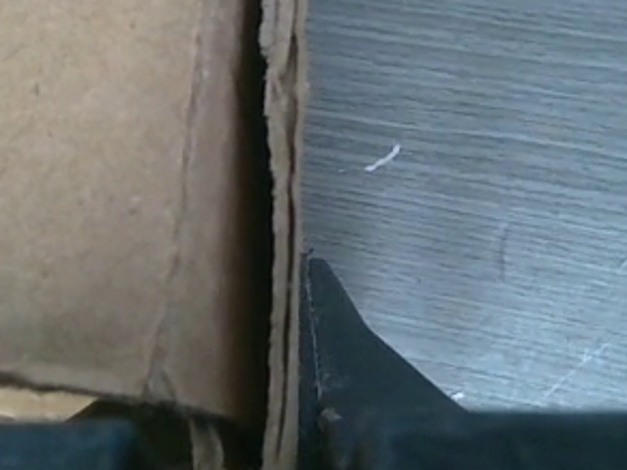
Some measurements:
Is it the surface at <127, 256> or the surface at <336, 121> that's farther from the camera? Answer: The surface at <336, 121>.
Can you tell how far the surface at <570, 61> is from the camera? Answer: About 24.1 centimeters.
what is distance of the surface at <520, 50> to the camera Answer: About 24.2 centimeters.
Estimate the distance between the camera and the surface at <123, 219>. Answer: About 6.3 centimeters.
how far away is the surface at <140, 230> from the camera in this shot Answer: About 6.3 centimeters.
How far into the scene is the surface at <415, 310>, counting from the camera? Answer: About 25.1 centimeters.
